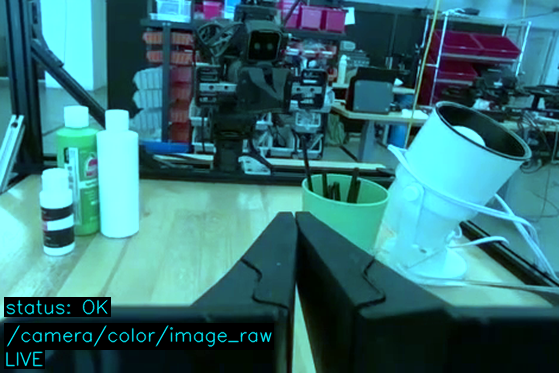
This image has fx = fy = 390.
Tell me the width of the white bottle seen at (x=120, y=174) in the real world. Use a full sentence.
In reality, the white bottle seen at (x=120, y=174) is 0.046 m wide.
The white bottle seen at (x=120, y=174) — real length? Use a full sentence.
Lengthwise, the white bottle seen at (x=120, y=174) comes in at around 0.164 m.
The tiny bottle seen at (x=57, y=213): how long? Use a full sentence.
The overall length of the tiny bottle seen at (x=57, y=213) works out to 0.102 m.
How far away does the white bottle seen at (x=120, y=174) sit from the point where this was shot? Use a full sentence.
The z-distance from the camera to the white bottle seen at (x=120, y=174) is 0.476 m.
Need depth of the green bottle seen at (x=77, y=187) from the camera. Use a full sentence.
The green bottle seen at (x=77, y=187) has a depth from the camera of 0.473 m.
